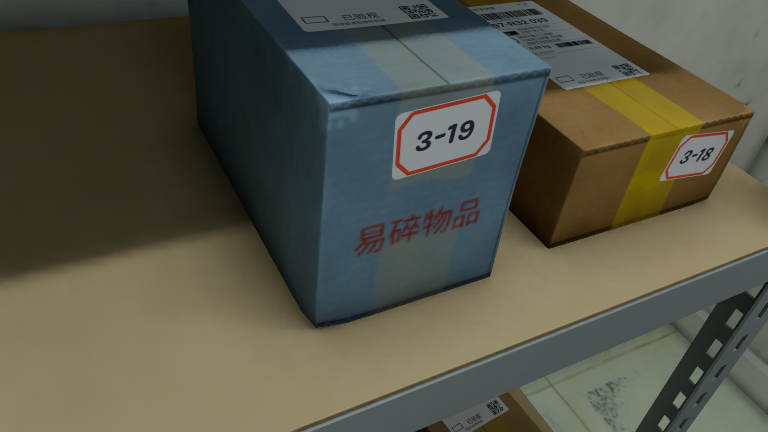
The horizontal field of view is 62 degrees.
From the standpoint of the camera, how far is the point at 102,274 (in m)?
0.336

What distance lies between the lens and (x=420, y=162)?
0.925 feet

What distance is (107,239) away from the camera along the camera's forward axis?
357mm

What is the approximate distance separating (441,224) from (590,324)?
0.358ft

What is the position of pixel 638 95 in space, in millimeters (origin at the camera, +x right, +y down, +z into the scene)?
(161, -76, 406)

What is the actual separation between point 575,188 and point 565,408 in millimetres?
1211

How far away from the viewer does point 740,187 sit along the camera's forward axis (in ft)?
1.548

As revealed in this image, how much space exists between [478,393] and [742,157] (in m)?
1.272

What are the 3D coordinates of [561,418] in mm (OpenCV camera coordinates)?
(394, 450, 1426)

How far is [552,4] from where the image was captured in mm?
517

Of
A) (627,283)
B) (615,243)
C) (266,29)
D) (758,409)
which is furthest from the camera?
(758,409)

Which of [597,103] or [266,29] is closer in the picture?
[266,29]

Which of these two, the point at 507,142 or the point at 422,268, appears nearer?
the point at 507,142

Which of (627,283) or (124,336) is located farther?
(627,283)

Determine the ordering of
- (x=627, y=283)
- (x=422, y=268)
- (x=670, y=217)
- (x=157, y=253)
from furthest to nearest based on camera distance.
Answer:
(x=670, y=217), (x=627, y=283), (x=157, y=253), (x=422, y=268)

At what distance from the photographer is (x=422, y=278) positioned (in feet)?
1.105

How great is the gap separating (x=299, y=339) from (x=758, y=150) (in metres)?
1.380

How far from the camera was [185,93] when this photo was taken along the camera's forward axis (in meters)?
0.487

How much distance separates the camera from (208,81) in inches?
15.76

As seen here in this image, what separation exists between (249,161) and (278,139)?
6.1cm

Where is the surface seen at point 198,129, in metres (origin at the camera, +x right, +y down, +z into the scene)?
(-0.130, -0.061, 0.451)

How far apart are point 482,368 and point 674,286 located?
140 millimetres

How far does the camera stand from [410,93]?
0.255 m
